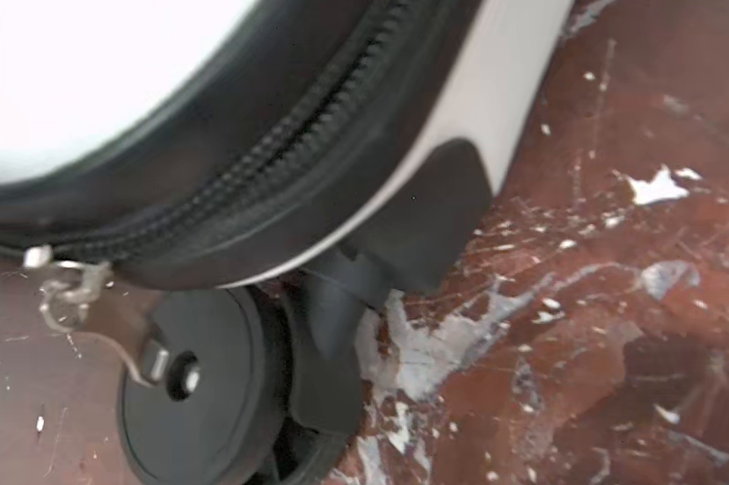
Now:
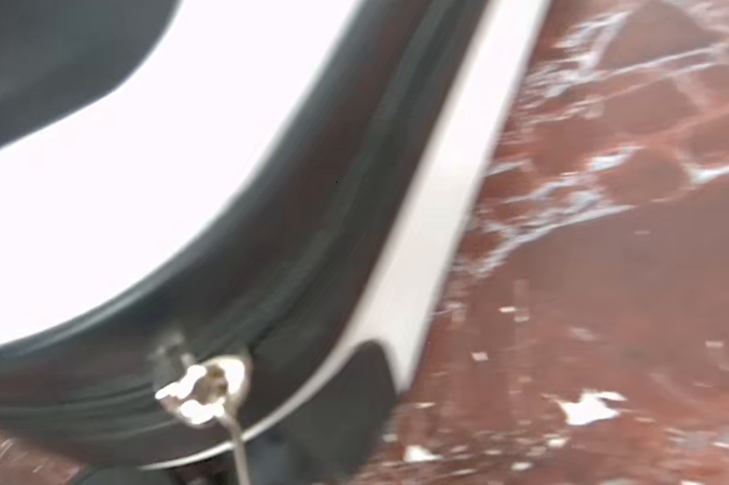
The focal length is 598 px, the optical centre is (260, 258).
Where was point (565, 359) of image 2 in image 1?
[646, 133]
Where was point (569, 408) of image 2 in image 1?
[638, 185]
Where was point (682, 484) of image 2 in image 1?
out of view
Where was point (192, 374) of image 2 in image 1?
moved
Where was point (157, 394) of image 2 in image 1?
moved
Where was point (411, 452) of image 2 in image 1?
hidden
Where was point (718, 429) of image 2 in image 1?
out of view
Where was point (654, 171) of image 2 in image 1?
out of view
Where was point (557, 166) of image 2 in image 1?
out of view
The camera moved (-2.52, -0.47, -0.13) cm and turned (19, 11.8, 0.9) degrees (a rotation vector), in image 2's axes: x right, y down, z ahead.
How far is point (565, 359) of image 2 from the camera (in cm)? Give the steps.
In image 1: (646, 133)
Lens distortion: small, but non-square pixels can throw off triangulation
Depth ≈ 18.5 cm
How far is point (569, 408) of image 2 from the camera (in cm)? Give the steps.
In image 1: (638, 185)
Lens distortion: small, but non-square pixels can throw off triangulation
Depth ≈ 17.7 cm
